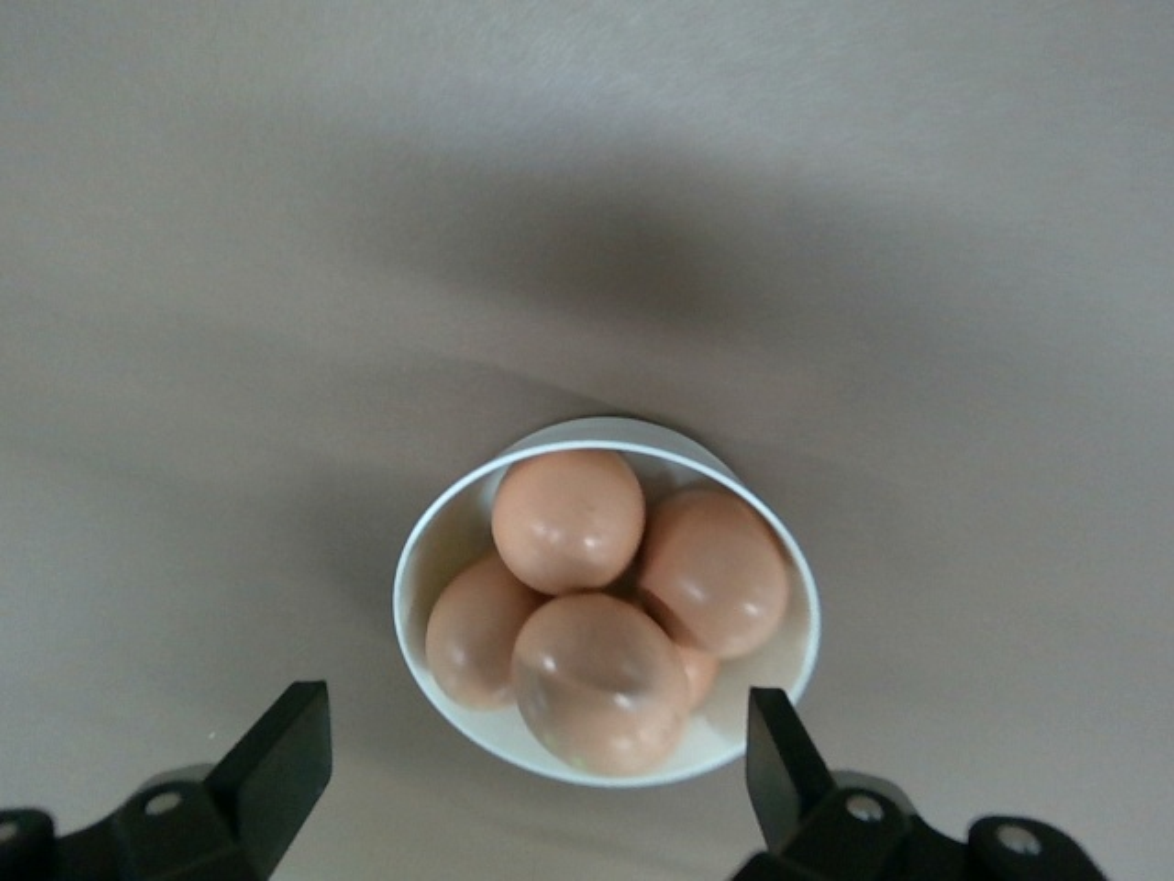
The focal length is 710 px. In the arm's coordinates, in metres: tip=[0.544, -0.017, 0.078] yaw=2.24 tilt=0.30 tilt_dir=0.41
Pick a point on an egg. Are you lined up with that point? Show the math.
Egg: at (569, 509)
Going straight down, the gripper lands at: (548, 678)
Offset right in the image: about 0.002 m
Offset up in the image: about 0.034 m
Image right, in the arm's axes = (cos(yaw), sin(yaw)) = (cos(2.24), sin(2.24)) = (-0.620, 0.784)
Image up, in the arm's axes = (-sin(yaw), cos(yaw)) = (-0.784, -0.620)
Move = offset right * image right + offset up * image up = 0.002 * (-0.620, 0.784) + 0.034 * (-0.784, -0.620) = (-0.028, -0.020) m
Goal = tip + move = (0.544, -0.017) + (-0.028, -0.020) = (0.516, -0.037) m
Length of the move = sqrt((-0.028)^2 + (-0.020)^2) = 0.034 m
Lined up (within 0.02 m)? 0.034 >= 0.02, so no
